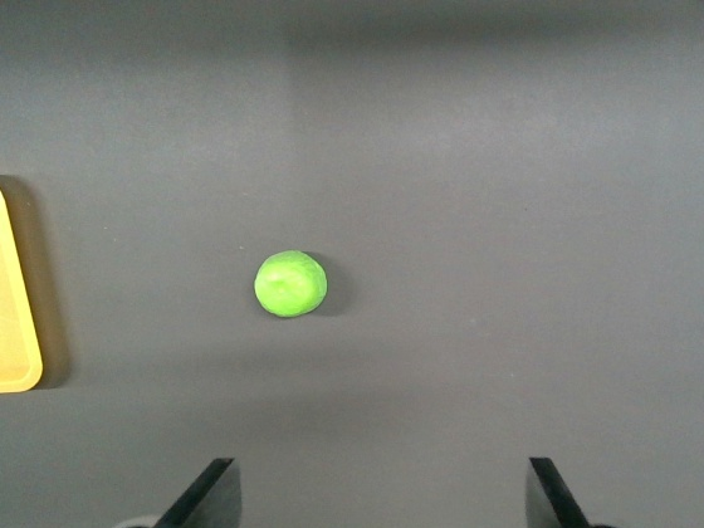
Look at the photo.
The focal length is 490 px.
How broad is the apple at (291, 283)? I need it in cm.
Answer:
~8.0cm.
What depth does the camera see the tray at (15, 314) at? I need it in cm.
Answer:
~59.5cm.
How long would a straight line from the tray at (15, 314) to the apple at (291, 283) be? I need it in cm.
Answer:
~36.9cm.
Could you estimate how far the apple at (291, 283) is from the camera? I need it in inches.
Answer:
~20.5in.
